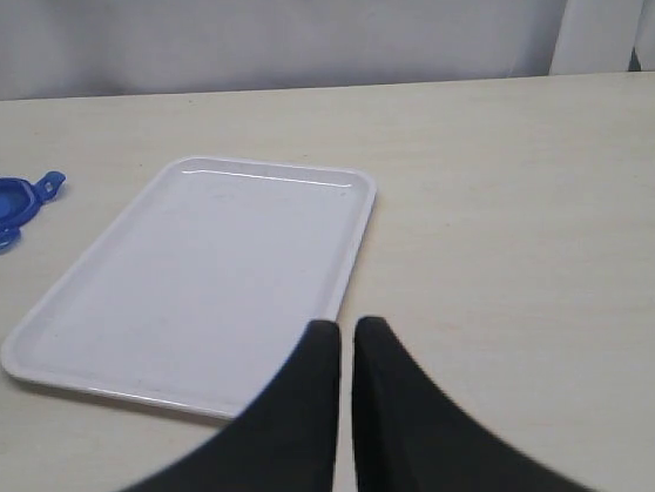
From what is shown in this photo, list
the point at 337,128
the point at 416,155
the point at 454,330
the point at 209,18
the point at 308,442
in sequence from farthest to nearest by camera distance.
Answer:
1. the point at 209,18
2. the point at 337,128
3. the point at 416,155
4. the point at 454,330
5. the point at 308,442

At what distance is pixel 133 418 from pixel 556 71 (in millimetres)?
629

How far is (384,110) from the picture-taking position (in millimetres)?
636

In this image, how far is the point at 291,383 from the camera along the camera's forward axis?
88 mm

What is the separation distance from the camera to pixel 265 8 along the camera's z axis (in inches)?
25.78

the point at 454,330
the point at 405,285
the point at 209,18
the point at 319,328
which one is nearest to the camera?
the point at 319,328

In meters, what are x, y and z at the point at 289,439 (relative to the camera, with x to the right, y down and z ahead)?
(-0.005, 0.024, 0.072)

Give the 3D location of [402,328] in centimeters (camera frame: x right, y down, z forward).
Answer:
(4.8, 5.2, 37.1)

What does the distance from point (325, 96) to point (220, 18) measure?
15.0 cm

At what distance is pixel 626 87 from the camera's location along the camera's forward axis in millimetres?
669

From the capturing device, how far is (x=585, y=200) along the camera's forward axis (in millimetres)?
482

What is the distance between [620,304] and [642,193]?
0.153 meters

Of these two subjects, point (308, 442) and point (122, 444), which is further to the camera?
point (122, 444)

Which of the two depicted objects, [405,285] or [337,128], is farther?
[337,128]

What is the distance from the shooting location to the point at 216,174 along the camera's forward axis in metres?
0.529

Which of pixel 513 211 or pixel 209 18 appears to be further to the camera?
pixel 209 18

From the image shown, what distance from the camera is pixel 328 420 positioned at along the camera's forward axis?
78mm

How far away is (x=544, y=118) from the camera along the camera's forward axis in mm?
609

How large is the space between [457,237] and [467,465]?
391 millimetres

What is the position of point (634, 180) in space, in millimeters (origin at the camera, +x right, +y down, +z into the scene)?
(267, -57, 506)

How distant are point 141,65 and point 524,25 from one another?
0.457 m

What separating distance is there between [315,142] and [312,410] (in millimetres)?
516

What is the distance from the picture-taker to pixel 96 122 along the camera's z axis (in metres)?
0.632
